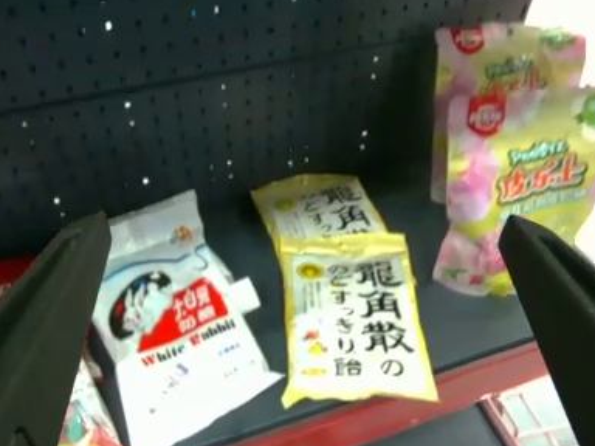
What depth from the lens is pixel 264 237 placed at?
566 millimetres

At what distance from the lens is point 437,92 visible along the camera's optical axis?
561 millimetres

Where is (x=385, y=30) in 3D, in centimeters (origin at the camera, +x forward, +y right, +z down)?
(53.9, 8.9, -19.7)

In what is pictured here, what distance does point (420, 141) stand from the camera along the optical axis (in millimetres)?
660

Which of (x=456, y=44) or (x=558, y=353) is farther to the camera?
(x=456, y=44)

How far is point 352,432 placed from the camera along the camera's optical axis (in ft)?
1.43

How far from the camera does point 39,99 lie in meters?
0.45

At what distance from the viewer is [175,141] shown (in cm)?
53.0

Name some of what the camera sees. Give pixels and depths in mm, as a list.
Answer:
- yellow lozenge bag (352, 322): 464 mm
- white candy bag (177, 338): 430 mm
- pink-green pouch (536, 183): 465 mm

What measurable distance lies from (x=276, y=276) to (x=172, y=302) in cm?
11.9

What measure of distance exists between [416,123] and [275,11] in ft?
0.78

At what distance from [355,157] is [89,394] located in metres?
0.41

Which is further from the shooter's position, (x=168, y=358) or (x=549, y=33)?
(x=549, y=33)

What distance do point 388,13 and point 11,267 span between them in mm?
470

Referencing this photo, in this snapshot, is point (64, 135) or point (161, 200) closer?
point (64, 135)

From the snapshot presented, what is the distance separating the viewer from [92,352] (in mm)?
436

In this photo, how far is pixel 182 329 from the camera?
1.426 feet

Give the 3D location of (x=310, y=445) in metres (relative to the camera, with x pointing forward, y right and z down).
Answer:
(0.425, 0.011, 0.191)
